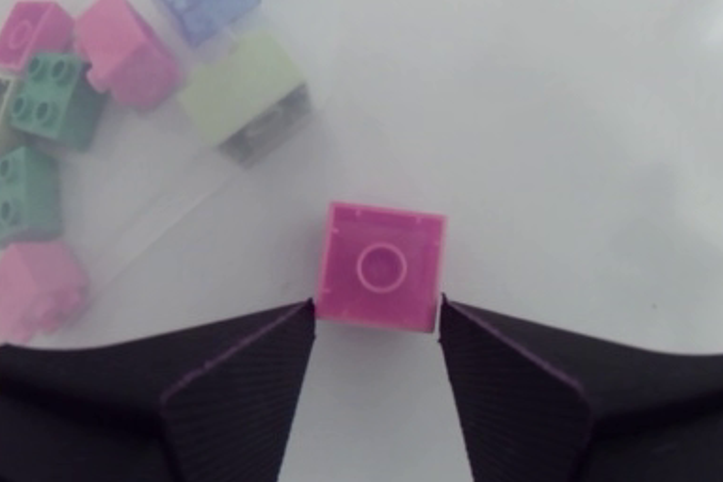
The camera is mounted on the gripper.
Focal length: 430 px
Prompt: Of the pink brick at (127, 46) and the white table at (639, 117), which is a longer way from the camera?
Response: white table

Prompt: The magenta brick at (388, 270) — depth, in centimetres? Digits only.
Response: 11.1

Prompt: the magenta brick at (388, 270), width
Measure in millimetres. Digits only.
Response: 31

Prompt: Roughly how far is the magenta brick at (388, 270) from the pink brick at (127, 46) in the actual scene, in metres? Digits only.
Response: 0.105

